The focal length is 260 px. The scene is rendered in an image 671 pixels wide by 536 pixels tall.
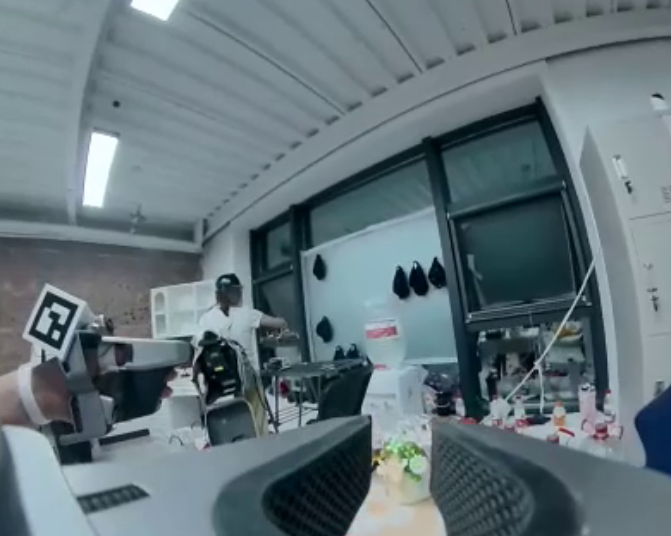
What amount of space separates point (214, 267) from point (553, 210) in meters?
4.129

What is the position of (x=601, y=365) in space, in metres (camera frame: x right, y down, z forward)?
(1.616, 0.589, 1.005)

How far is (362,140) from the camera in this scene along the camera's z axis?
211.5cm

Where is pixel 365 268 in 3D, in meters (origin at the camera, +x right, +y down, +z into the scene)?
(0.273, 0.006, 2.406)

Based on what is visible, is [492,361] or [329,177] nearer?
[492,361]

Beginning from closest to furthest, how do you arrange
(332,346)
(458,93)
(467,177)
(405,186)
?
(458,93), (467,177), (405,186), (332,346)

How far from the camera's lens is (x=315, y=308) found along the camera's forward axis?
2.809 m

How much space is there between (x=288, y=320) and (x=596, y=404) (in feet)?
9.892

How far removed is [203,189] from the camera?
10.374 feet

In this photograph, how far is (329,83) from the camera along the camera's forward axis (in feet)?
6.022

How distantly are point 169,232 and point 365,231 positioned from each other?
3.153 meters

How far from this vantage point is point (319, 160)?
2.428m

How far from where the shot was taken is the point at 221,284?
1759 mm

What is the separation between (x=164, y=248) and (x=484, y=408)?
174.47 inches

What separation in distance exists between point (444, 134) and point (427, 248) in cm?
98.3

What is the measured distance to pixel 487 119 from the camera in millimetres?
1689

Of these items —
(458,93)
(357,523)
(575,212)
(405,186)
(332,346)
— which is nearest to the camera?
(357,523)

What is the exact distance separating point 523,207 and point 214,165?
9.727ft

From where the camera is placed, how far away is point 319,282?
2.808 m

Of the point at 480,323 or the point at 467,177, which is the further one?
the point at 467,177

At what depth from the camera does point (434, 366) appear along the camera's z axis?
185.4 centimetres

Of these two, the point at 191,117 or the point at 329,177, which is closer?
the point at 191,117

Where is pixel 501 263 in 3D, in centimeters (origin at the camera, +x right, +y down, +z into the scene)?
(121.6, -5.3, 166.9)
